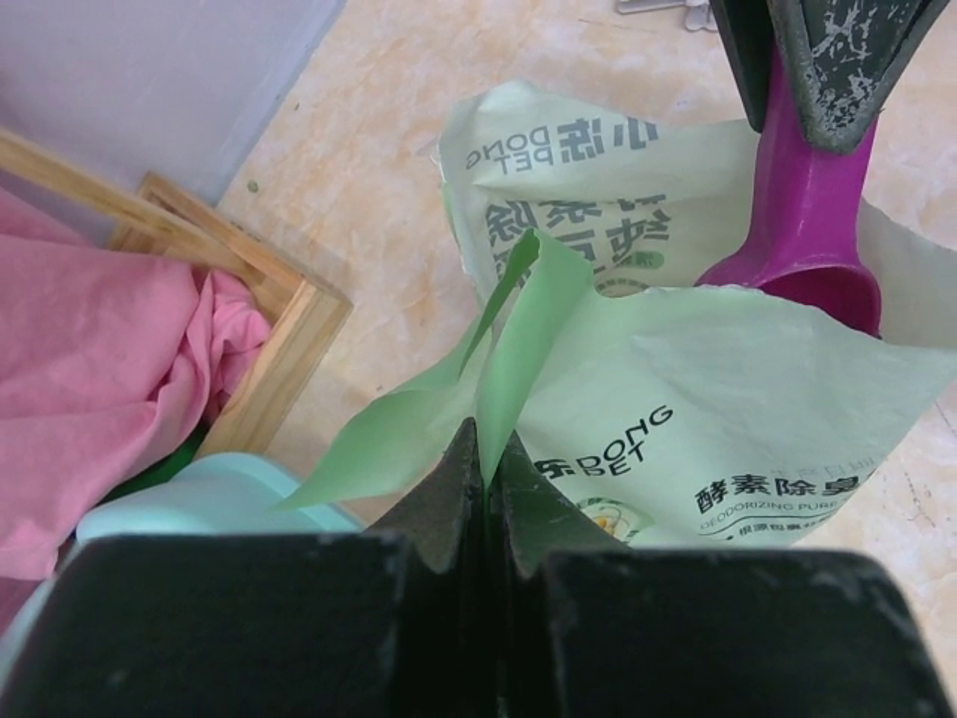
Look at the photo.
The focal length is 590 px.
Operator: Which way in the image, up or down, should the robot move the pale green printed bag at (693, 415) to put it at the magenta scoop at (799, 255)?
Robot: up
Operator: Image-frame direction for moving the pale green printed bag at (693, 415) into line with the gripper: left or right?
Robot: left
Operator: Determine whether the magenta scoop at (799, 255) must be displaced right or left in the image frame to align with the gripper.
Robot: left
